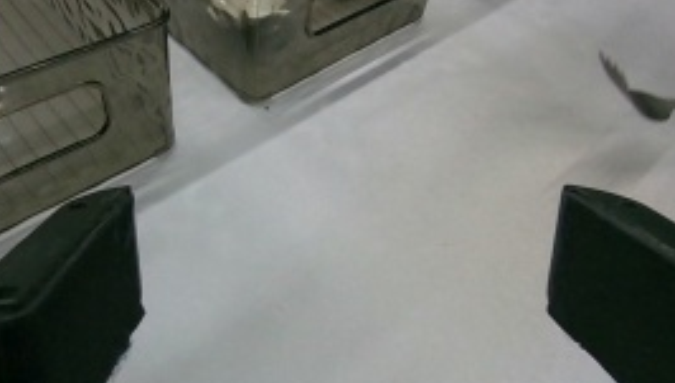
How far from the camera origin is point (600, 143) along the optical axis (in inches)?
12.57

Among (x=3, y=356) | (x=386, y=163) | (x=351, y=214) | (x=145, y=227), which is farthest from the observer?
(x=386, y=163)

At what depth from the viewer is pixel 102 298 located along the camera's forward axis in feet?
0.27

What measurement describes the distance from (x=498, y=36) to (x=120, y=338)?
339 mm

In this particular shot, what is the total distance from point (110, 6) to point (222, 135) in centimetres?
8.1

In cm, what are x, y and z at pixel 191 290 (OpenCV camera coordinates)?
(-6.0, 4.1, 22.4)

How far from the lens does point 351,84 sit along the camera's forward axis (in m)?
0.32

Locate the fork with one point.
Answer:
(653,102)

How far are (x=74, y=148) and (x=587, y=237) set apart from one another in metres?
0.20

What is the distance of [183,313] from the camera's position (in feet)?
0.71

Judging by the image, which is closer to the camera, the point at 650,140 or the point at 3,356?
the point at 3,356

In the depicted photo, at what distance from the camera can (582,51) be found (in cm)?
37.2

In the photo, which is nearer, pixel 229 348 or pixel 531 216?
pixel 229 348

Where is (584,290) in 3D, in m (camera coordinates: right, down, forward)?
(0.038, 0.015, 0.089)

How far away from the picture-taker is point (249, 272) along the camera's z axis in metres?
0.23

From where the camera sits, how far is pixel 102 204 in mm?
88

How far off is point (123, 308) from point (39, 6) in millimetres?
298

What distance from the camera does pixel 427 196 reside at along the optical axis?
27.5 cm
